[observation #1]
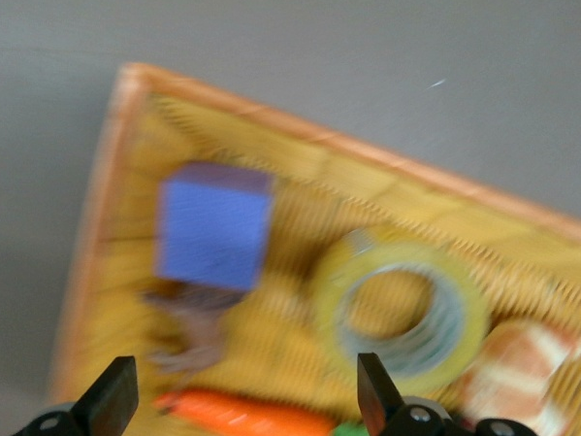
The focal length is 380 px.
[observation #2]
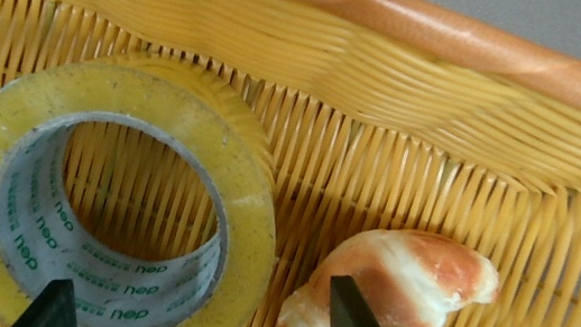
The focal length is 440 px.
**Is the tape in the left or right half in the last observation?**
Left

